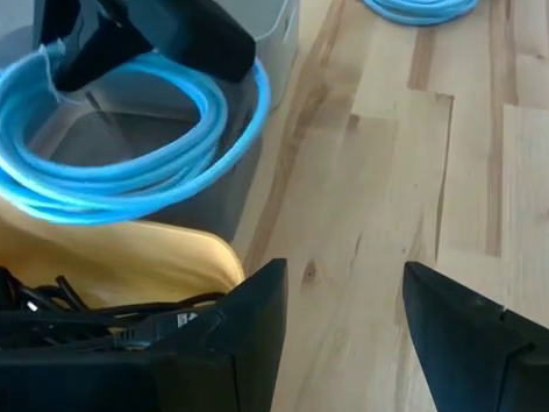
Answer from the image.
| the surface at [136, 80] distance from the grey bin @ [241, 175] | 12.4 cm |
| more remote of the surface at [387, 66] and the grey bin @ [241, 175] | The surface at [387, 66] |
| the surface at [252, 200] observed depth | 29.6 cm |
| depth of the surface at [115, 183] | 20.4 cm |
